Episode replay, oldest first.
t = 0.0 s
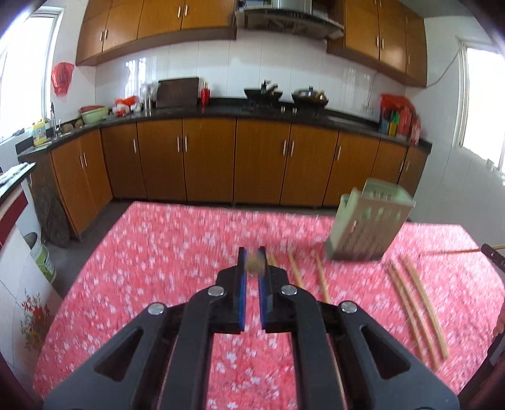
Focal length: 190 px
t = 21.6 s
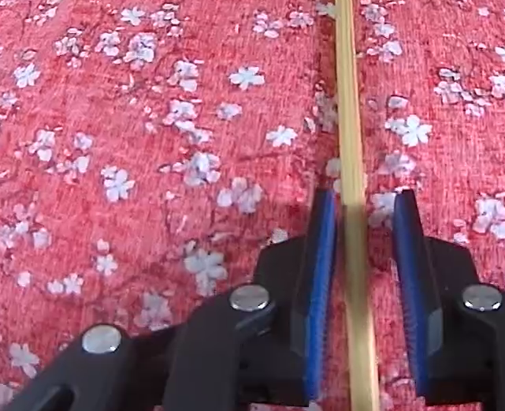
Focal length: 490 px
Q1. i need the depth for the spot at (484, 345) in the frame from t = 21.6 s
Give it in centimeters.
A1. Roughly 7 cm

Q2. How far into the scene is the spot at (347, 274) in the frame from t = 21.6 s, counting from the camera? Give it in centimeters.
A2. Roughly 12 cm

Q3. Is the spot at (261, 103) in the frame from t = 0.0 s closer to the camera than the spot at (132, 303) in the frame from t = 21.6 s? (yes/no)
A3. No

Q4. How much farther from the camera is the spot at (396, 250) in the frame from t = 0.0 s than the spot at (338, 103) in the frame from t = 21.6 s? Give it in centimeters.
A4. 21 cm

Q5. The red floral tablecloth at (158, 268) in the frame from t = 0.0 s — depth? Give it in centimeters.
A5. Roughly 28 cm

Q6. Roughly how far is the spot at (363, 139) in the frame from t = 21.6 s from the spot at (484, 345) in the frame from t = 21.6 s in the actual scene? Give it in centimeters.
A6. Roughly 9 cm

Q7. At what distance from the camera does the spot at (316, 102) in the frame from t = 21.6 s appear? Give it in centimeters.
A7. Roughly 15 cm

